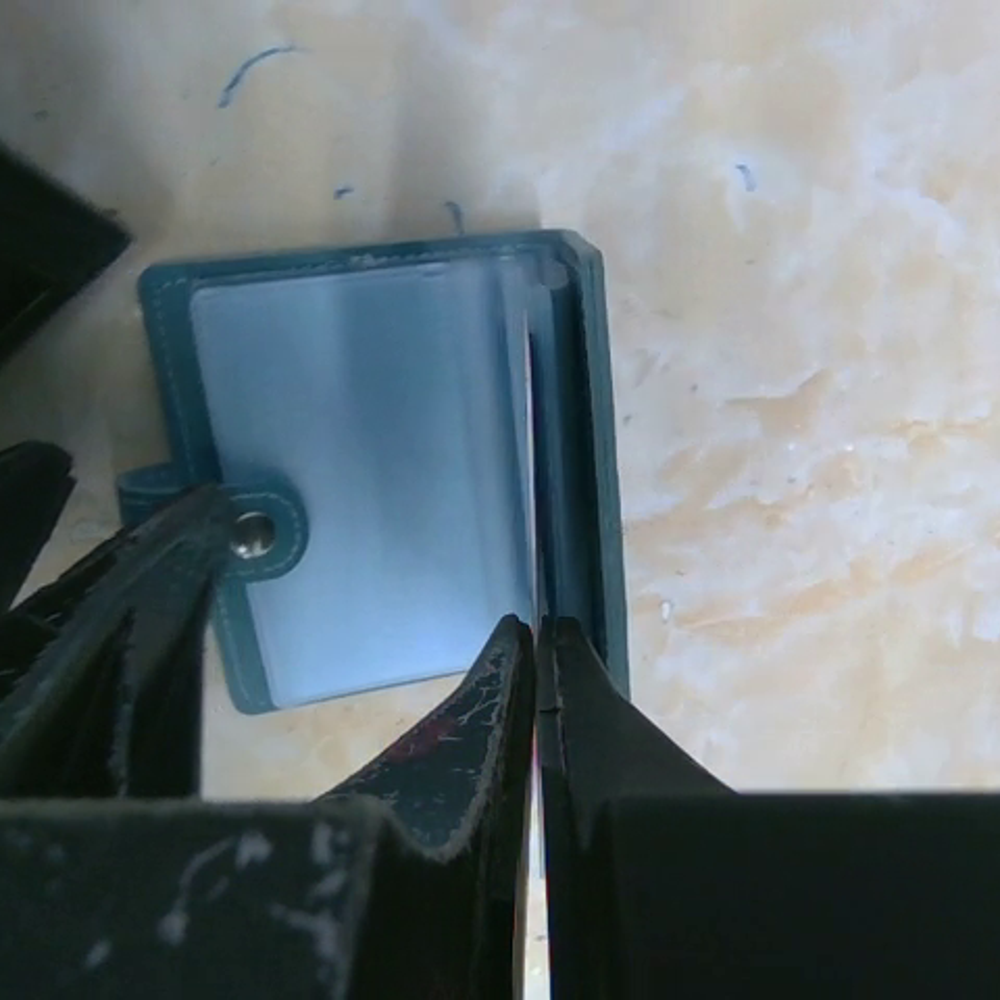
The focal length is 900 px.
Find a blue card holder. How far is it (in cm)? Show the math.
Pixel: (386, 373)
Endpoints: (119, 489), (614, 458)
Size in the image = √((614 − 119)² + (489 − 458)²) = 496 px
Real size ≈ 10.8 cm
Depth = focal length × real size ÷ size in the image = 900 × 10.8 ÷ 496 = 19.6 cm
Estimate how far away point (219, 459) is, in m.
0.193
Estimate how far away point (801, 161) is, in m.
0.209
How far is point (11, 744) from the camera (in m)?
0.109
